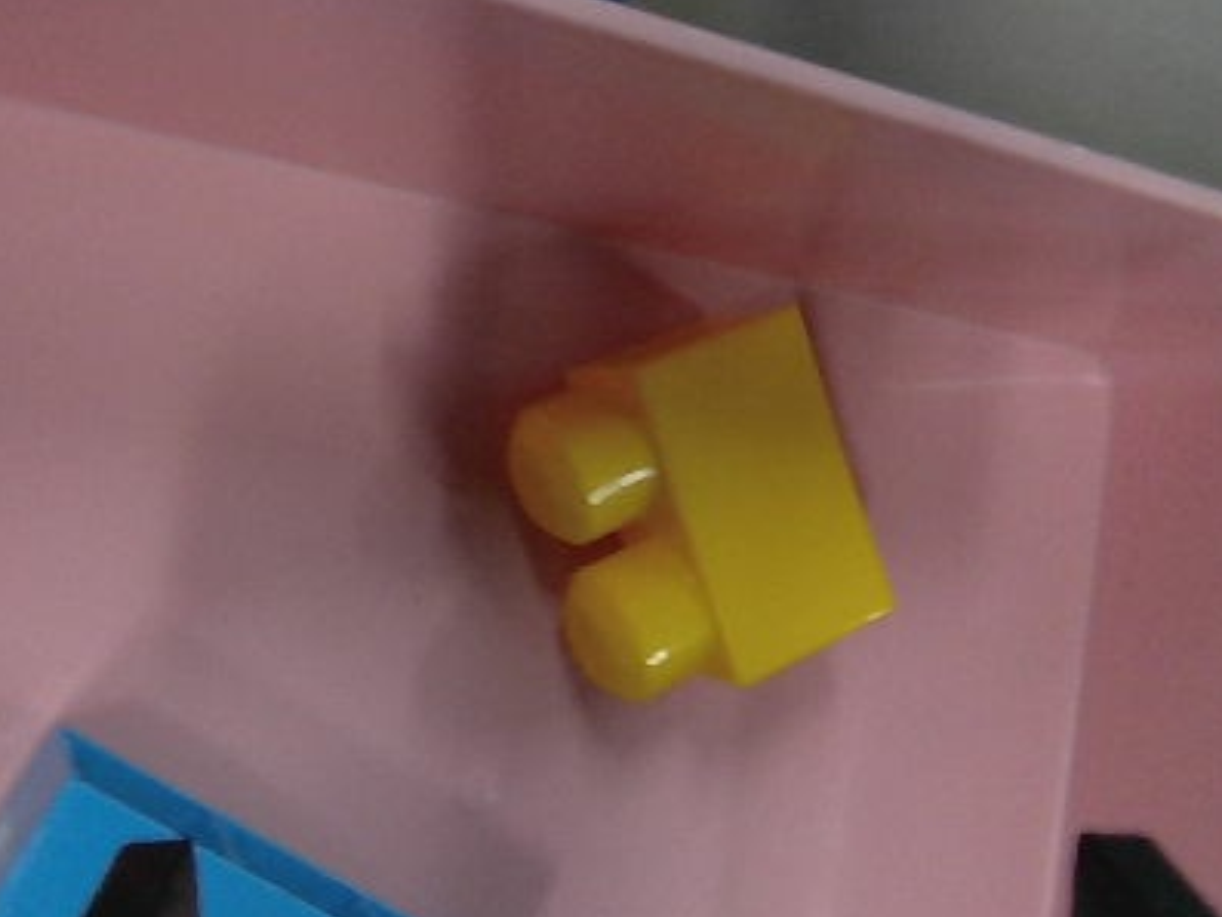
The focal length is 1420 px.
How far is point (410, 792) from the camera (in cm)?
27.6
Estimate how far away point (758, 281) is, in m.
0.31
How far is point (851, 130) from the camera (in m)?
0.18
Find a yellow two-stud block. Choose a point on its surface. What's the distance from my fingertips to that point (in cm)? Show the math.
Where the fingertips would meet: pixel (641, 851), depth ≈ 16.0 cm
Yellow two-stud block: pixel (691, 444), depth ≈ 27.2 cm
Forward = object depth − fingertip depth = 27.2 − 16.0 = 11.2 cm
Right of the fingertips ≈ 1.8 cm
Down from the fingertips ≈ -3.7 cm
Distance = √(forward² + right² + down²) = √(11.2² + 1.8² + (-3.7)²) = 11.9 cm
